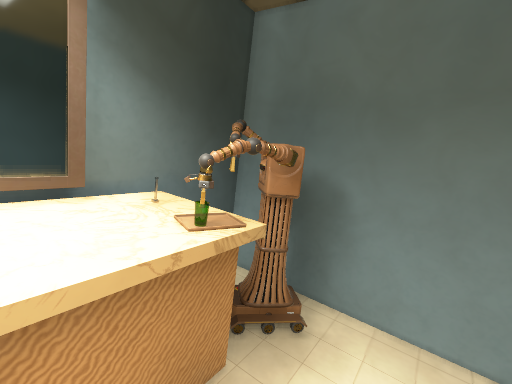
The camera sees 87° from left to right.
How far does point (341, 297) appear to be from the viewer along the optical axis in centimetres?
230.5

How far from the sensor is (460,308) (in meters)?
1.828

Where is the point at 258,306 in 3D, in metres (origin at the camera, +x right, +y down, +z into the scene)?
(0.018, 0.817, 1.909)

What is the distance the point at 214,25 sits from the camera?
2.239m

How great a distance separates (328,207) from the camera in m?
2.316

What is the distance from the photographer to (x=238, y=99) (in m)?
2.657

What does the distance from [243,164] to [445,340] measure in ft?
7.202

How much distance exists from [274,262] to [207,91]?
1.535m

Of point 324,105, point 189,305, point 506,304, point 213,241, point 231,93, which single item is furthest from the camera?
point 231,93

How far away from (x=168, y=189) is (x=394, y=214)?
1.779 meters

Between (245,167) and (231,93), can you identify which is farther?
(245,167)

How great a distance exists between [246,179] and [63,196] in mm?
1615

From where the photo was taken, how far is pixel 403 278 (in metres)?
2.018

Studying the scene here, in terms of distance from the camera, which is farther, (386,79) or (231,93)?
(231,93)

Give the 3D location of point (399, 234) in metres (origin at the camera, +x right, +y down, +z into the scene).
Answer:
(1.080, 0.320, 2.012)

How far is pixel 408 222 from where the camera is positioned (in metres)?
1.973

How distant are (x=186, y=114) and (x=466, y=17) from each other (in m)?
2.026

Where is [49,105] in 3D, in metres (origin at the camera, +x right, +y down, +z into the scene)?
(-0.957, -0.401, 1.239)

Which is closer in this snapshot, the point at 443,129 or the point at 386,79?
the point at 443,129

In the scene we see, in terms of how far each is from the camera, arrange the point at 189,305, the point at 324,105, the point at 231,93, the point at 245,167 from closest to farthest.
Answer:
the point at 189,305 → the point at 324,105 → the point at 231,93 → the point at 245,167

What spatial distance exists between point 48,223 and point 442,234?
2.274 metres

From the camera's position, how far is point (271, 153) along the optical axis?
1.503 m

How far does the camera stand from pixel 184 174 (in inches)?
90.06
